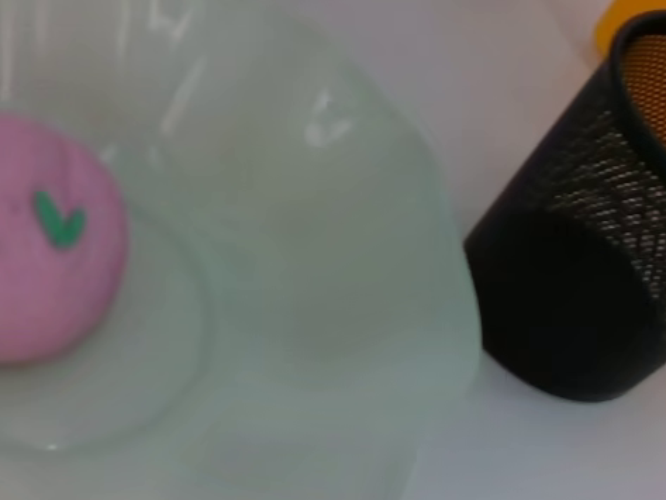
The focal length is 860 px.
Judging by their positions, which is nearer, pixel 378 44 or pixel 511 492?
pixel 511 492

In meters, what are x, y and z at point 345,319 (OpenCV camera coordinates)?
(0.004, 0.021, 0.257)

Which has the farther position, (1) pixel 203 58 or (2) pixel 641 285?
(1) pixel 203 58

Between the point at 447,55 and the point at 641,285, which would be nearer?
the point at 641,285

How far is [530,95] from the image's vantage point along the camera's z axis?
39.3 centimetres

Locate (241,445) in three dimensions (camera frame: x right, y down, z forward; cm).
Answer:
(-2.6, 5.5, 24.2)

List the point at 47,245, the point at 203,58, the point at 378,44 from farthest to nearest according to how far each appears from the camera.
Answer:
1. the point at 378,44
2. the point at 203,58
3. the point at 47,245

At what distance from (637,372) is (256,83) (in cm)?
15.9

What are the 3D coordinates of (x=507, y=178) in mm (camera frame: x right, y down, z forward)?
(72, -30, 355)

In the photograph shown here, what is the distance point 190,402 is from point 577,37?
28.7cm

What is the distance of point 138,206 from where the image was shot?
283 millimetres

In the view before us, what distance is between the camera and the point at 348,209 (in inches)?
10.67

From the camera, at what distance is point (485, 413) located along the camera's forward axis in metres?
0.285

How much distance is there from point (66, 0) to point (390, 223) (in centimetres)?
12.3

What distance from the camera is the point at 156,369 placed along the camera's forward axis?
0.829 feet

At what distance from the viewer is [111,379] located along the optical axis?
0.246m

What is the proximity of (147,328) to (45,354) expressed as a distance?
0.118ft

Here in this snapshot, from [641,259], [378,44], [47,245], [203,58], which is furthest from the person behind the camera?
[378,44]

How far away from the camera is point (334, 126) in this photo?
27.9 cm

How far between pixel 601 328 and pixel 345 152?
98 millimetres

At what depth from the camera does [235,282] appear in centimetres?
27.8

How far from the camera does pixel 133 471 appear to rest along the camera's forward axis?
9.14 inches
